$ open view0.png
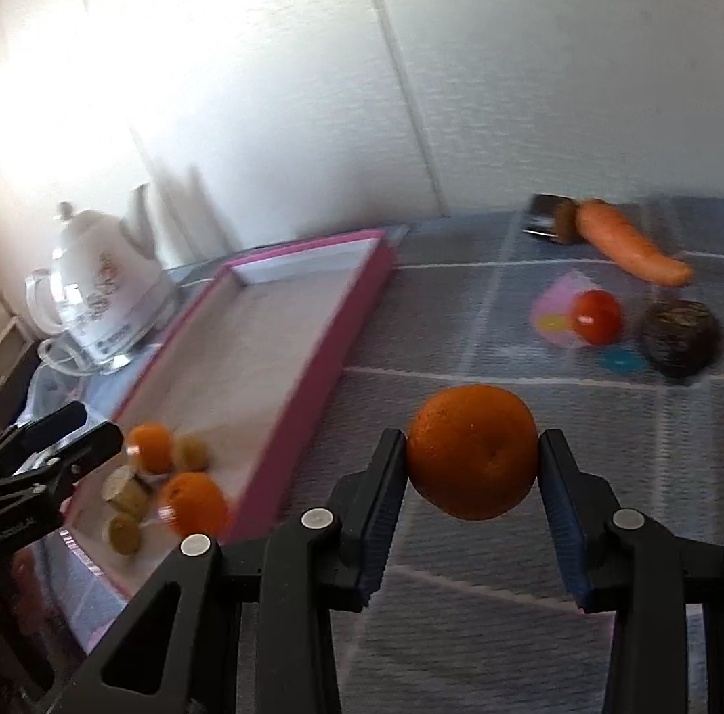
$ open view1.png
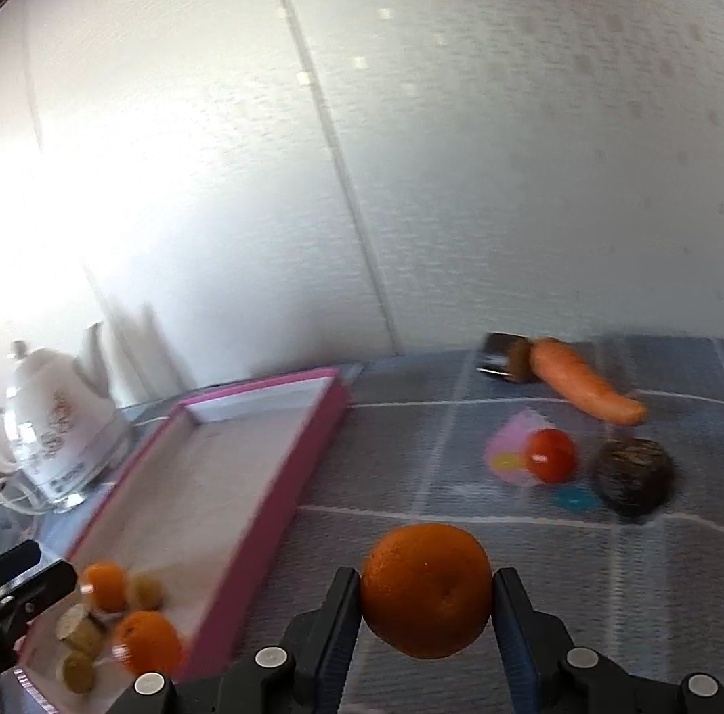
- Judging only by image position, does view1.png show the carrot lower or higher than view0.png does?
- Lower
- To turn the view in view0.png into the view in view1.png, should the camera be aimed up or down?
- Up
